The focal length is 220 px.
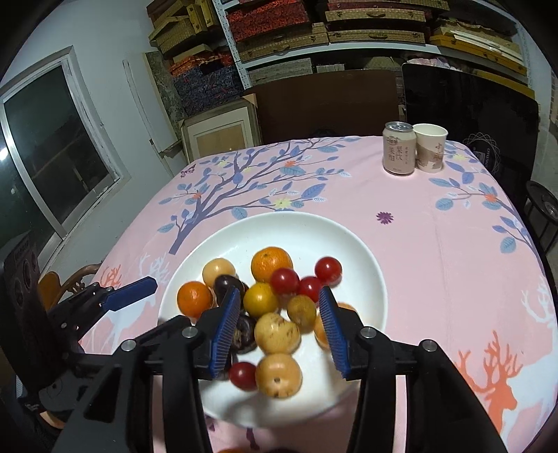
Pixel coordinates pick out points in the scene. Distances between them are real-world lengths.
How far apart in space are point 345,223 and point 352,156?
0.208 meters

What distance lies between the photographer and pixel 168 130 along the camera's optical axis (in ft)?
4.366

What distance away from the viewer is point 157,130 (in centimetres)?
123.7

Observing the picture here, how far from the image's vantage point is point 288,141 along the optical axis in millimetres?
566

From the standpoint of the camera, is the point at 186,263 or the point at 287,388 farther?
the point at 186,263

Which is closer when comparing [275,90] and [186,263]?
[186,263]

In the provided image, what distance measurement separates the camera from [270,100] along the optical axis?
1103mm

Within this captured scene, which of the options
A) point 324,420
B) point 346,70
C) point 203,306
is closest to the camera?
point 324,420

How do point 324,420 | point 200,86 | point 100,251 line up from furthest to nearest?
point 200,86, point 100,251, point 324,420

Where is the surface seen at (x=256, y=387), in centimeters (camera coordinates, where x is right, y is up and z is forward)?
(-2.3, -14.3, 16.8)

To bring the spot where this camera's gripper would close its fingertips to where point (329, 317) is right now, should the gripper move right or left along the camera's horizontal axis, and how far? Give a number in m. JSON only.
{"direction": "right", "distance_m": 0.023}

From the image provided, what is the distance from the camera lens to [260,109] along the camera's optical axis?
1.155m

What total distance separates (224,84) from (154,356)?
1591mm

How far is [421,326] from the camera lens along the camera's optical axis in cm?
17.2

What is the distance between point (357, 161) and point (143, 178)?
1.413m

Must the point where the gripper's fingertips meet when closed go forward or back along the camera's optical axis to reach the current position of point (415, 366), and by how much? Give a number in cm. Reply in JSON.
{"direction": "back", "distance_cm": 6.7}

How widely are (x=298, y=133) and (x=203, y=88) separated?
0.810 meters

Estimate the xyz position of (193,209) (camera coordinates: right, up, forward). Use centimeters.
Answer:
(-19.0, 6.1, 43.8)

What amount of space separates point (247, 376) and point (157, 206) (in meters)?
0.498

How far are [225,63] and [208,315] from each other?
5.485 feet

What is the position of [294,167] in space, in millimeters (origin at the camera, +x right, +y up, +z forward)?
(31, 154, 449)

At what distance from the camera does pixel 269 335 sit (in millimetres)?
173

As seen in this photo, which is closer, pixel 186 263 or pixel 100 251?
pixel 186 263

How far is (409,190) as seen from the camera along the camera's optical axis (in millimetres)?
315

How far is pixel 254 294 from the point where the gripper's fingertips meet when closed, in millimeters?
84

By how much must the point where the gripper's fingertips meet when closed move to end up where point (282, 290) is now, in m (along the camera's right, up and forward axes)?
(0.000, -0.013, 0.069)

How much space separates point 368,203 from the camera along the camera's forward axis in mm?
318
